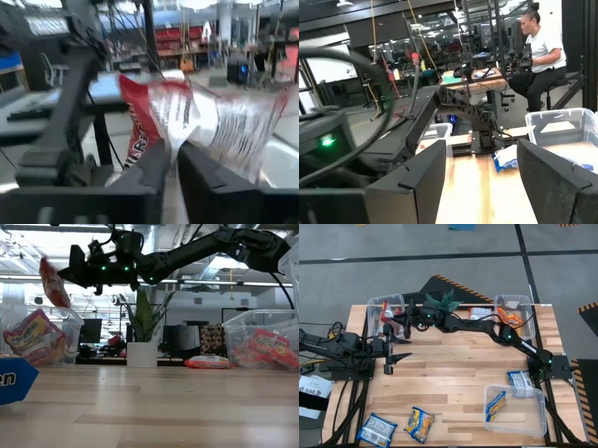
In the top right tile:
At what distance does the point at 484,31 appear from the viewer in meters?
3.194

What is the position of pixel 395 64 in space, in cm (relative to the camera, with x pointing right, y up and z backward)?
(-112.6, 101.6, -438.1)

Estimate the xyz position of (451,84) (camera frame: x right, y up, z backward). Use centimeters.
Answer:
(3.4, 29.8, -217.8)

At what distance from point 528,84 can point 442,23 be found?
286.0cm

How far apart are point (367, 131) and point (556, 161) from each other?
3.971 metres

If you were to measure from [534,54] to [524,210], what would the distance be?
1.913m

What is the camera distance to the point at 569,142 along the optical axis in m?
0.637

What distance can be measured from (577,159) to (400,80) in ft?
12.831

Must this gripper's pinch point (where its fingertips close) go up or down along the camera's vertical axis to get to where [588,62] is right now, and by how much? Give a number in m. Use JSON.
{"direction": "up", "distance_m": 0.175}

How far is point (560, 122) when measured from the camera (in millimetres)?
629

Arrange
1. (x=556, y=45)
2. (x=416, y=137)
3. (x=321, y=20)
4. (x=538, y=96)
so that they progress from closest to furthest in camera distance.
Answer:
(x=416, y=137), (x=556, y=45), (x=538, y=96), (x=321, y=20)

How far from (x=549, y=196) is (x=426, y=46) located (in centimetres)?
467.8

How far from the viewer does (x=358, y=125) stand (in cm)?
424.4

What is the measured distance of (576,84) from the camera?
633 mm

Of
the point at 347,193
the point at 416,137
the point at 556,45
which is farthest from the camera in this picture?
the point at 556,45

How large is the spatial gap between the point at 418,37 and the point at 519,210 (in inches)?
176.41

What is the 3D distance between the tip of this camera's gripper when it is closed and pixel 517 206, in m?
0.460

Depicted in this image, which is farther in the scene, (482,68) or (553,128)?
(482,68)

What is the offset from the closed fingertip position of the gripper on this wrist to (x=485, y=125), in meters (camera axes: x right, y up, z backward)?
(0.110, -0.026, -0.576)

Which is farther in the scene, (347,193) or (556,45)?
(556,45)

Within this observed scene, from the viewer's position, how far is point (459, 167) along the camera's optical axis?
2.287 ft

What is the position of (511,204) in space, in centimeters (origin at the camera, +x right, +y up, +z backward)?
(16.0, -23.5, -49.5)

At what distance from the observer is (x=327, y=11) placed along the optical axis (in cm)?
460.7

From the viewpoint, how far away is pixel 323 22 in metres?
4.686

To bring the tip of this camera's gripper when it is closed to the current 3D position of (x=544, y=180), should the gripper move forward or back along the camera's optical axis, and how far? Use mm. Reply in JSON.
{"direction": "back", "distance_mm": 34}

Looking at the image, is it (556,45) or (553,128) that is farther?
(556,45)

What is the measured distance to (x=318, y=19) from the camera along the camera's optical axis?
4.695m
